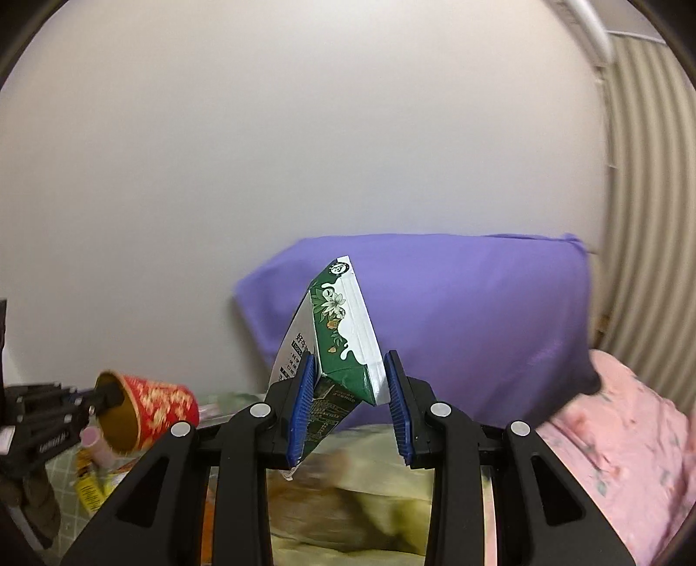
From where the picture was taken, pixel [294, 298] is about 36 cm away.
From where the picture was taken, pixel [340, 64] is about 31 cm away.
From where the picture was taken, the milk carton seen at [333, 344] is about 13 cm away.
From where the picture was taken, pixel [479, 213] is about 52 cm away.
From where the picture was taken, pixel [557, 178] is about 62 cm away.
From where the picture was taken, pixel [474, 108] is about 42 cm away.
